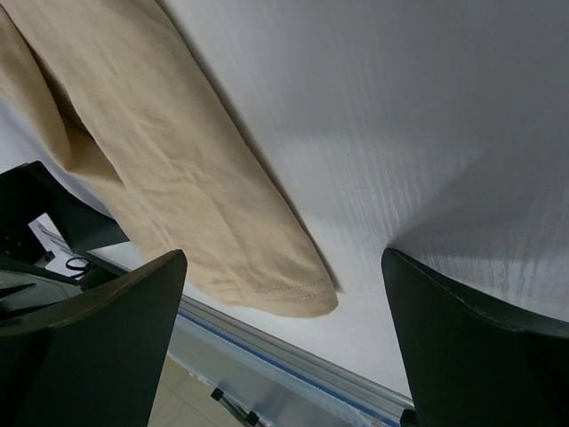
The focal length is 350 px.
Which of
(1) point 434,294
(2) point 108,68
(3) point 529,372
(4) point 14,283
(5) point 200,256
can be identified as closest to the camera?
(3) point 529,372

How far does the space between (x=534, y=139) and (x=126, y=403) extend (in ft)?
0.436

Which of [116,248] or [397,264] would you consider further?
[116,248]

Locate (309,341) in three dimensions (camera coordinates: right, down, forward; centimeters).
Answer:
(2.0, 10.0, 28.1)

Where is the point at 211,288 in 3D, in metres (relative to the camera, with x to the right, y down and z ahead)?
(-0.056, 0.053, 0.260)

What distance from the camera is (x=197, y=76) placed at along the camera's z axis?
141 millimetres

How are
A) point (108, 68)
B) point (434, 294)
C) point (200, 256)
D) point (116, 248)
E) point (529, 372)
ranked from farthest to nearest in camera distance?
point (116, 248), point (200, 256), point (108, 68), point (434, 294), point (529, 372)

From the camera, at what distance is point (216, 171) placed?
16.5cm

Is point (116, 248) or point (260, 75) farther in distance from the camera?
point (116, 248)

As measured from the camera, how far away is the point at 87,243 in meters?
0.364

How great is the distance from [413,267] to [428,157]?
1.48 inches

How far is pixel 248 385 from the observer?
22.74 inches

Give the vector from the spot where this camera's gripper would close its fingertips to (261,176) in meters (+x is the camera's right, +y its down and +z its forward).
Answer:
(-0.010, -0.037, 0.012)

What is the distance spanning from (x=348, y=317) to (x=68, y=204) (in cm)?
29.5

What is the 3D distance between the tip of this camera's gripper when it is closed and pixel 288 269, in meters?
0.046

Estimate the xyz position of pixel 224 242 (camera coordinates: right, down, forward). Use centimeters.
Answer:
(-3.6, 1.4, 20.4)

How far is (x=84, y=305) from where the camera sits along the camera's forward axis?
8.8 centimetres

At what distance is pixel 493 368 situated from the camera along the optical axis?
71 millimetres

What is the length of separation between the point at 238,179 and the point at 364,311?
10.6cm

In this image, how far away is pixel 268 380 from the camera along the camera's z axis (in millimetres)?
460

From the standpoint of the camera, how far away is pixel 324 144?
0.431 feet

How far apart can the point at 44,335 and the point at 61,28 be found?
0.569ft

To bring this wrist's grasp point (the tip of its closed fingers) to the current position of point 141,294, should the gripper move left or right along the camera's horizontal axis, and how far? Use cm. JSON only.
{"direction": "left", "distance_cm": 4.3}

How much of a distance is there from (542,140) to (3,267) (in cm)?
32.8

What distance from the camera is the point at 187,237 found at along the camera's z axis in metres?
0.217

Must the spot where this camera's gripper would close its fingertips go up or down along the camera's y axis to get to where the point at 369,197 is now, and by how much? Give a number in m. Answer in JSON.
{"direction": "up", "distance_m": 0.026}
